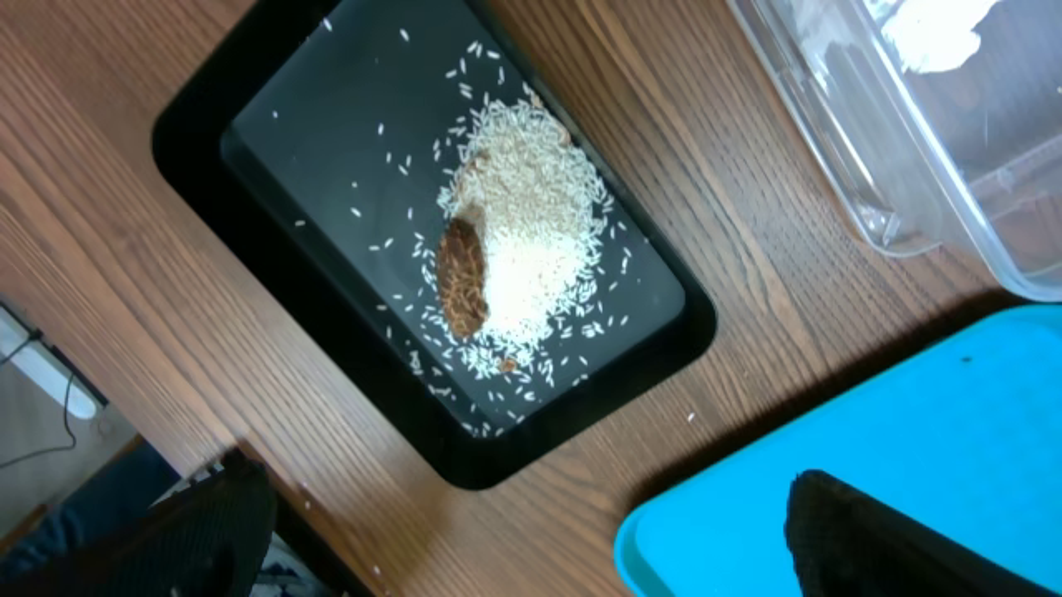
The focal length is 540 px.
the brown food scrap @ (462, 267) length estimate:
0.07m
the brown food scrap @ (462, 267) range from camera:
0.29m
